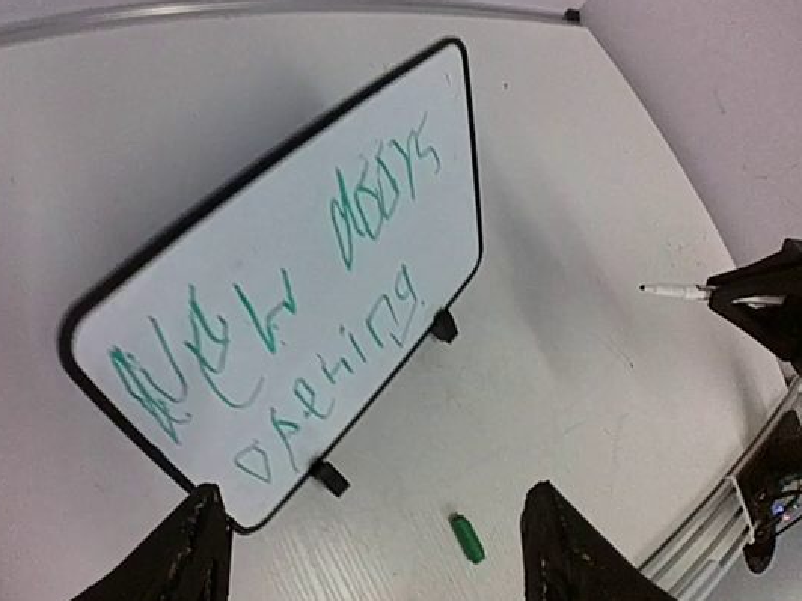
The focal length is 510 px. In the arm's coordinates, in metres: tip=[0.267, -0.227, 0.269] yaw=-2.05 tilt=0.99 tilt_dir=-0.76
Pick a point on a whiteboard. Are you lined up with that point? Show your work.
Whiteboard: pixel (234, 347)
Where the gripper would land if lowered vertically: (229, 493)
Error right in the picture ≈ -0.018 m
Error up in the picture ≈ 0.069 m
Picture right, in the arm's axes = (cos(yaw), sin(yaw)) = (cos(-2.05), sin(-2.05)) = (-0.461, -0.887)
Picture up, in the arm's axes = (-sin(yaw), cos(yaw)) = (0.887, -0.461)
Move = error right × picture right + error up × picture up = -0.018 × (-0.461, -0.887) + 0.069 × (0.887, -0.461) = (0.070, -0.016) m
Target = tip + move = (0.267, -0.227) + (0.070, -0.016) = (0.337, -0.243) m
Distance to move = √(0.070² + (-0.016)²) = 0.072 m
Lined up (within 0.02 m)? 0.072 ≥ 0.02, so no
